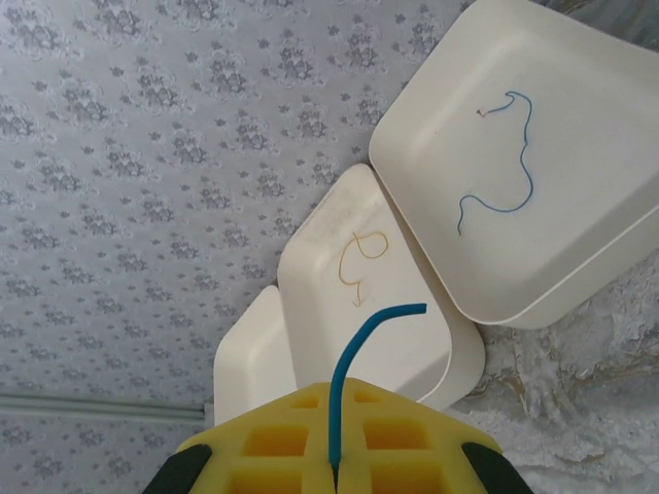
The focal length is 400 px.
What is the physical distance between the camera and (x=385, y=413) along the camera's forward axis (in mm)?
73

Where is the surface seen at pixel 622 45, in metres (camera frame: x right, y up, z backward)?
(0.244, 0.169, -0.334)

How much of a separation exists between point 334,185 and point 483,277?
0.28m

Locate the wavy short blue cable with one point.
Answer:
(524, 165)

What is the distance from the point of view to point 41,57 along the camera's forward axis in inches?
17.27

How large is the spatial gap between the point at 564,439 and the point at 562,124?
1.041 ft

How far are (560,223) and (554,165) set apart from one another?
68 mm

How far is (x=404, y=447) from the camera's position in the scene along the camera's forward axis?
0.07m

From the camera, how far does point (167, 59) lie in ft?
1.54

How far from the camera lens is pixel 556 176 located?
1.383 feet

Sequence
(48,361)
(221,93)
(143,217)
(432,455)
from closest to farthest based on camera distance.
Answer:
(432,455) → (221,93) → (143,217) → (48,361)

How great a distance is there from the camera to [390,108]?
0.57m

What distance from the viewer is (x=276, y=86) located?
521mm

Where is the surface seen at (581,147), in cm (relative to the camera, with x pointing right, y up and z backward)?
(25.7, 10.3, -40.9)

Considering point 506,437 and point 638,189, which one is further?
point 506,437

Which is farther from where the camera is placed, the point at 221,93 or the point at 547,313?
the point at 221,93

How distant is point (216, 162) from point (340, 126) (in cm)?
18.5

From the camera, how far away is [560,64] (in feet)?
1.48
